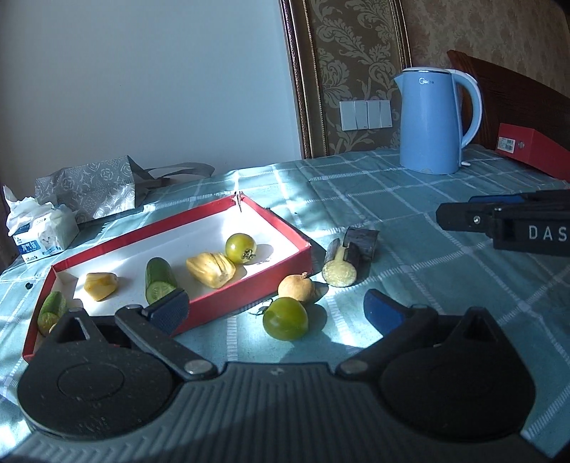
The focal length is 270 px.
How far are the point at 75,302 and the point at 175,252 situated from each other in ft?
0.506

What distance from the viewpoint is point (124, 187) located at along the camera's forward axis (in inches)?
19.76

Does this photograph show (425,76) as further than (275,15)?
No

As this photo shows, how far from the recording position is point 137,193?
0.519 meters

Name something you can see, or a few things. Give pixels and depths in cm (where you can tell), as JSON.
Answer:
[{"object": "green tomato", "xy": [240, 248], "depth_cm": 28.2}, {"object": "grey patterned bag", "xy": [92, 189], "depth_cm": 48.4}, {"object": "red-rimmed white box", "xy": [249, 285], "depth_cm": 22.8}, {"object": "tissue pack", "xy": [39, 228]}, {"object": "tan round fruit", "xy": [296, 287], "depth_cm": 22.2}, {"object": "blue kettle", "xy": [433, 119], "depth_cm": 45.3}]

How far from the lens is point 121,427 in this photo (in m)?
0.035

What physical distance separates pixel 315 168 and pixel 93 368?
23.11 inches

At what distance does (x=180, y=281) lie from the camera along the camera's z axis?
0.277 m

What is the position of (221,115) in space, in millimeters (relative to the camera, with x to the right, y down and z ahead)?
(-165, -335, 743)

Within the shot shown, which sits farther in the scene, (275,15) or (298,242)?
(275,15)

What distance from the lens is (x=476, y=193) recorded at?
382 millimetres

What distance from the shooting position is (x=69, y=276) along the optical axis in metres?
0.295

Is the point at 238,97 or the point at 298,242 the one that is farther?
the point at 238,97

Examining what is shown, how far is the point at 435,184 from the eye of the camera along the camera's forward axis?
439 mm

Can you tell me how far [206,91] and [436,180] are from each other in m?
0.663

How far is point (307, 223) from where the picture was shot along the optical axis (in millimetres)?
367

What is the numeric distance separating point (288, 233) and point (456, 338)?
237mm

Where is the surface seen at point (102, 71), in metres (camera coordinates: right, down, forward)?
(-0.560, -0.498, 0.611)
